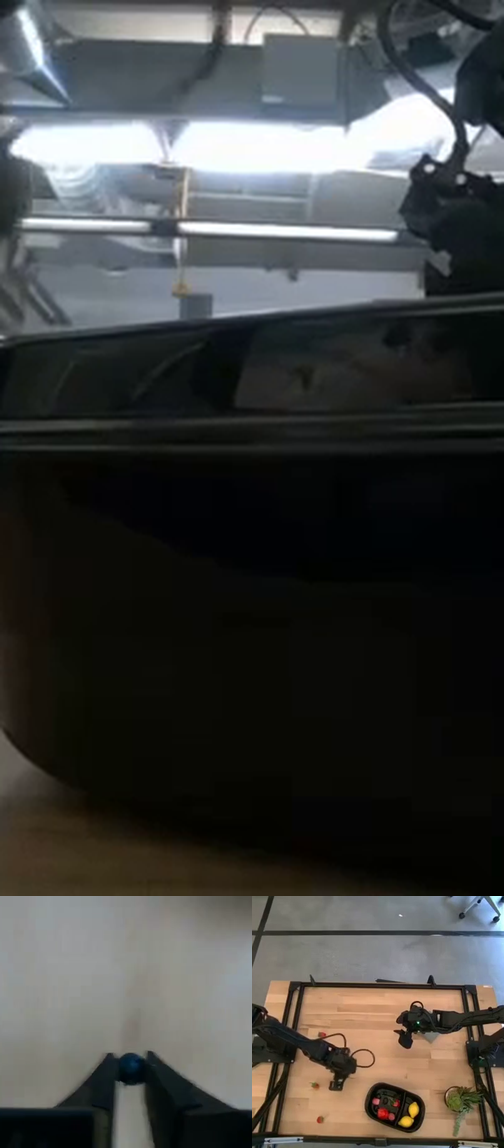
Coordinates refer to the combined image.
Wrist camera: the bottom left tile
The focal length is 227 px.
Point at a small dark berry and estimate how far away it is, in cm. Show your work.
Location: (131, 1068)
Edges: (131, 1053), (131, 1084)
Apparent size = 1084 - 1053 = 31 px
Actual size ~ 1.4 cm
Distance = focal length * actual size / apparent size = 227 * 1.4 / 31 = 10.3 cm
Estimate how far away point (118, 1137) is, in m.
0.135
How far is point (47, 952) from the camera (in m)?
0.128
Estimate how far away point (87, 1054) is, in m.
0.132
